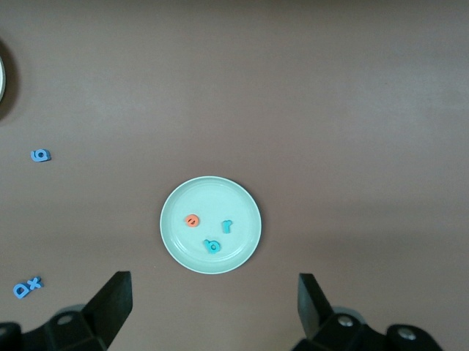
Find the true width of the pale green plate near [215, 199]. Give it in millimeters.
198
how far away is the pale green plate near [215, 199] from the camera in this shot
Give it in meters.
0.564
